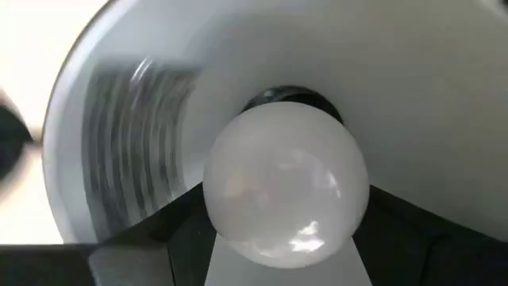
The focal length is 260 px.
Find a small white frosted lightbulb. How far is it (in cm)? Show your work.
Position in the image: (285, 186)
Endpoints: (258, 262), (315, 108)
Span in pixels = sqrt((315 - 258)^2 + (262 - 108)^2) = 164 px
True span: about 5.2 cm
Depth = focal length * true span / span in pixels = 260 * 5.2 / 164 = 8.2 cm
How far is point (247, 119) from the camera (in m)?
0.081
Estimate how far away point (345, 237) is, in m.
0.079
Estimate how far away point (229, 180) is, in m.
0.077
